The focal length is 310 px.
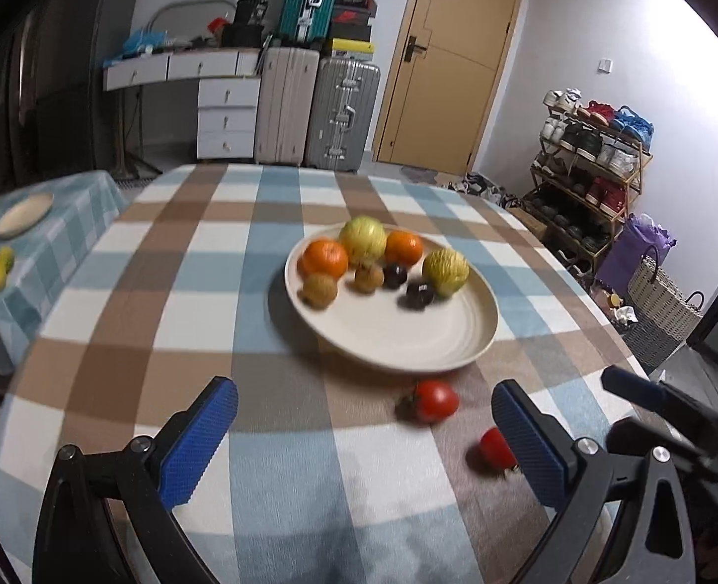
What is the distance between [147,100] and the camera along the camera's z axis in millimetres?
1550

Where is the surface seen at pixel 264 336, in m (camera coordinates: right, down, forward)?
(-0.084, 0.039, 0.259)

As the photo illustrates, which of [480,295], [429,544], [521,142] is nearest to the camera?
[429,544]

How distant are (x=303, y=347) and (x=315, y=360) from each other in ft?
0.05

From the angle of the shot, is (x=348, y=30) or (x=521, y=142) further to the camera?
(x=521, y=142)

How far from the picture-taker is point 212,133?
1.56m

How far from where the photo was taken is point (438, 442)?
0.21 m

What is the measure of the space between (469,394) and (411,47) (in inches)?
111.11

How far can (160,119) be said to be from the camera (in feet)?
5.57

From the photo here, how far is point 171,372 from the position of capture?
20.7cm

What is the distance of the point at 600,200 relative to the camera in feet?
4.32

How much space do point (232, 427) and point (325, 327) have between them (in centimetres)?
12.4

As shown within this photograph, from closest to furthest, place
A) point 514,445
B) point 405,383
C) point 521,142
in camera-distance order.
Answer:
point 514,445 → point 405,383 → point 521,142

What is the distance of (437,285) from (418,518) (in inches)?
9.00

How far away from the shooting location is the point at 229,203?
17.11 inches

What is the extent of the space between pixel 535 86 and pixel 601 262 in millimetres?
1822

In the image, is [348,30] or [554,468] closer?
[554,468]

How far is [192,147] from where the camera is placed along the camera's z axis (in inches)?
76.45

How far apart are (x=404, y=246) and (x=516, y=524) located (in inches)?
12.14

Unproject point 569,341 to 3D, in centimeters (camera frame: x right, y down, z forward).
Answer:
(28.4, 6.7, 33.8)

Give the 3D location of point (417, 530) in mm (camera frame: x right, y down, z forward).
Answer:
(38, 158, 155)

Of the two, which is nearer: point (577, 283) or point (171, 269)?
point (171, 269)

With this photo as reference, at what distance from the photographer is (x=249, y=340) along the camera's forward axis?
0.826 feet
